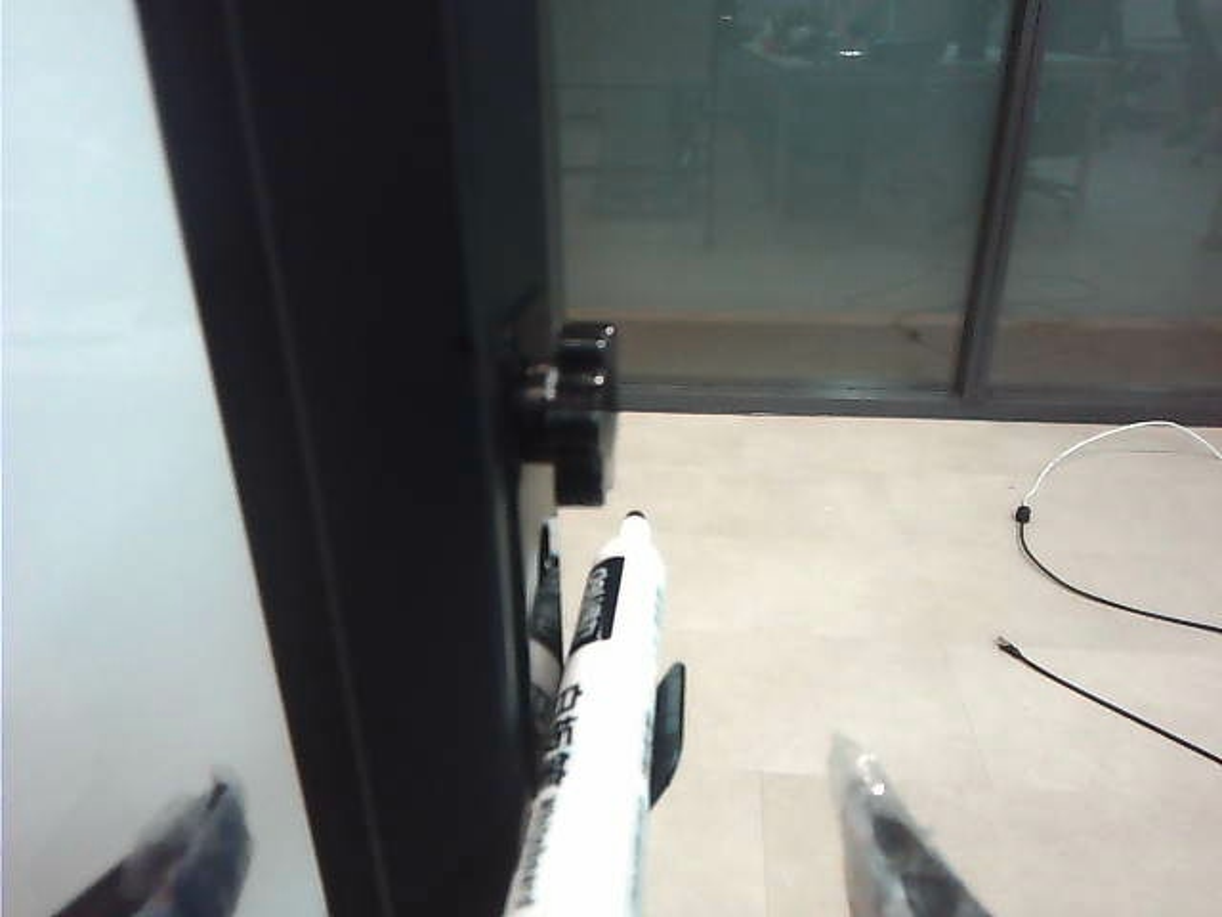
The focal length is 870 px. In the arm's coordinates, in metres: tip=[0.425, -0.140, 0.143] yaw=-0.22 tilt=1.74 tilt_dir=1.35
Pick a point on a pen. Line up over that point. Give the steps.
Pen: pixel (592, 734)
Where the gripper would land: (543, 858)
Gap right in the picture ≈ 0.005 m
Gap up in the picture ≈ 0.021 m
Picture right, in the arm's axes = (cos(yaw), sin(yaw)) = (cos(-0.22), sin(-0.22)) = (0.976, -0.218)
Picture up, in the arm's axes = (-sin(yaw), cos(yaw)) = (0.218, 0.976)
Move = gap right × picture right + gap up × picture up = 0.005 × (0.976, -0.218) + 0.021 × (0.218, 0.976) = (0.009, 0.019) m
Goal = tip + move = (0.425, -0.140) + (0.009, 0.019) = (0.434, -0.121) m
Length of the move = √(0.009² + 0.019²) = 0.021 m
Lined up before the move (within 0.02 m)? 0.021 ≥ 0.02, so no
